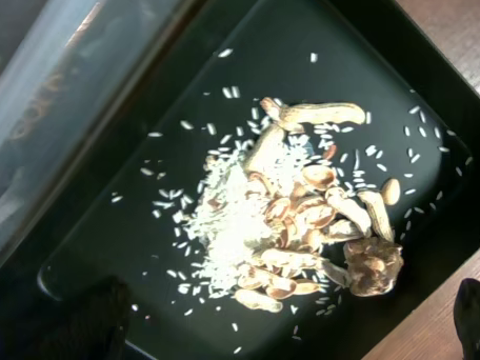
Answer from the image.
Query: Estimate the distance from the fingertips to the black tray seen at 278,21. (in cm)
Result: 15.2 centimeters
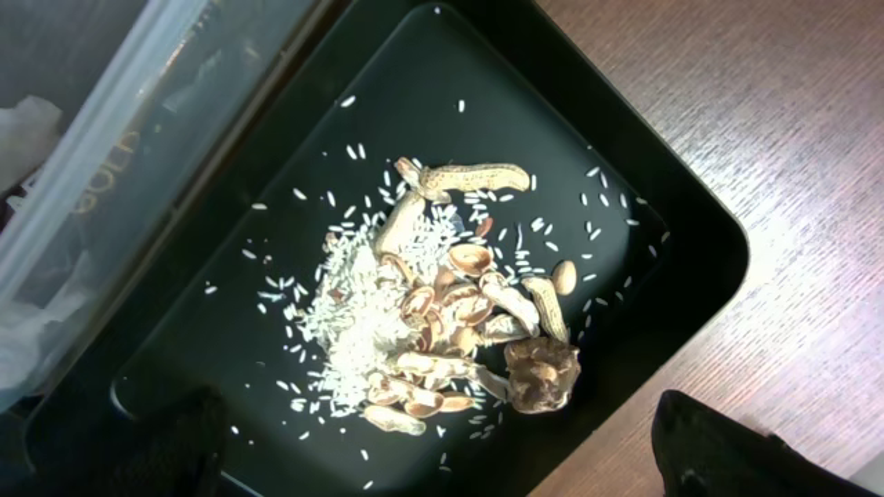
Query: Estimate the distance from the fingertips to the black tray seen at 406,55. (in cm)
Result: 15.6 centimeters
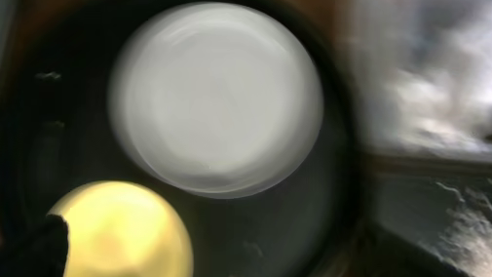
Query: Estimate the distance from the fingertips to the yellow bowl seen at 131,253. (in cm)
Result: 21.8 centimeters
